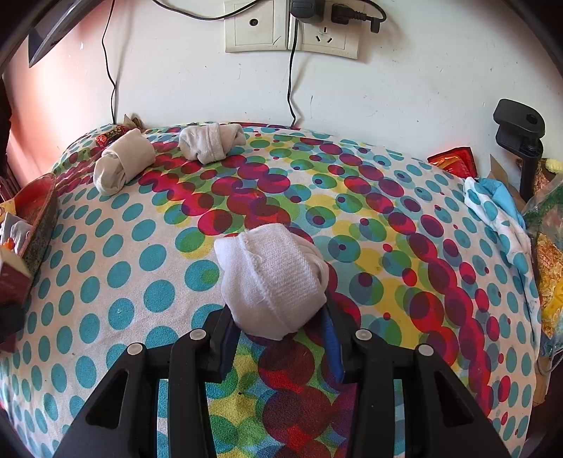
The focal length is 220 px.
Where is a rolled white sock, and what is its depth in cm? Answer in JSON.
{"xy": [271, 278], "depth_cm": 8.5}
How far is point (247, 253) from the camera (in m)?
0.09
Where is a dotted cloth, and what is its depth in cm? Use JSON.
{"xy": [105, 281], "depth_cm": 12.5}
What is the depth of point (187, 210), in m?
0.17
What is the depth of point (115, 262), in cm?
13.6
